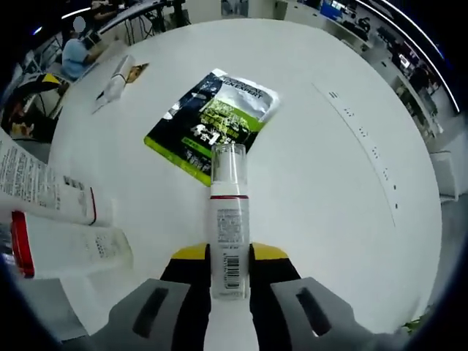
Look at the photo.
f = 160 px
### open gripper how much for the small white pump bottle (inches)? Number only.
1.1

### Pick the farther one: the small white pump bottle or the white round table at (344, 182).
white round table

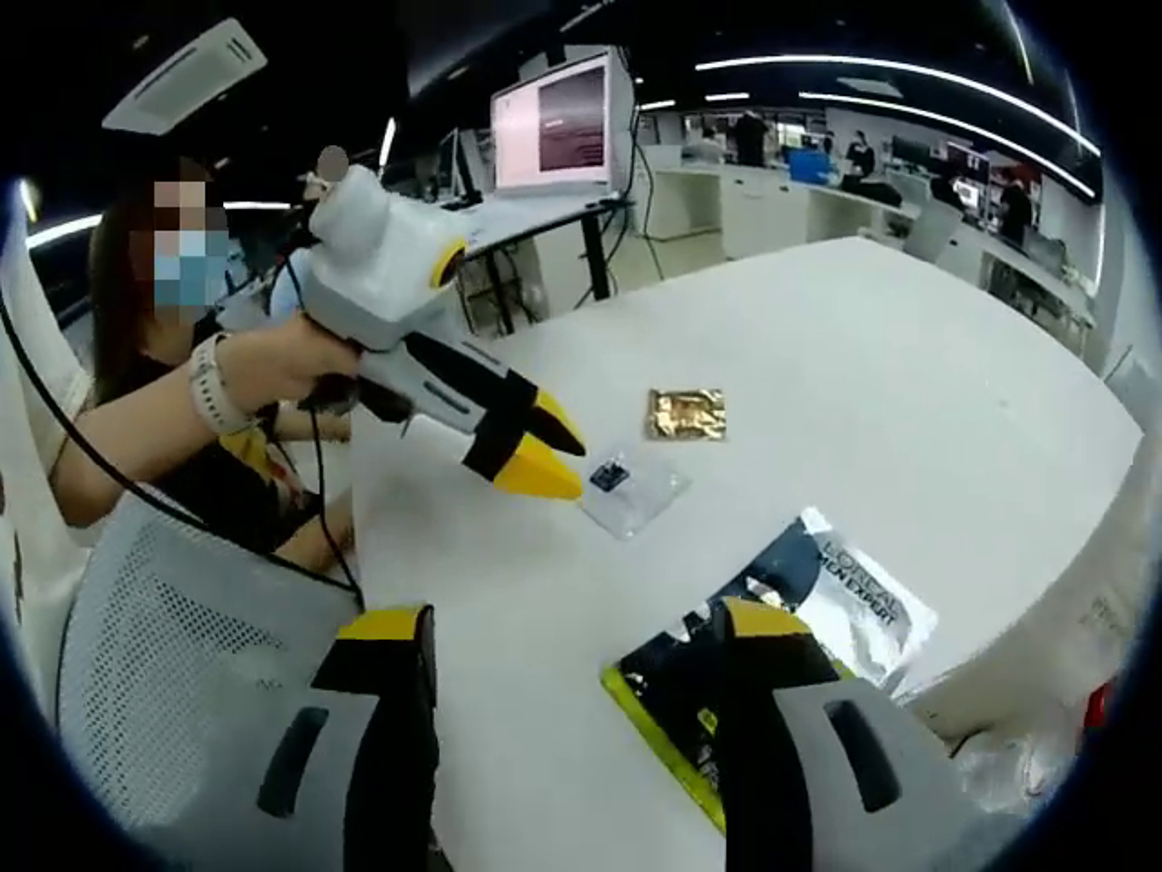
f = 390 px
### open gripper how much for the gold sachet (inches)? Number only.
2.5

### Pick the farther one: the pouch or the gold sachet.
gold sachet

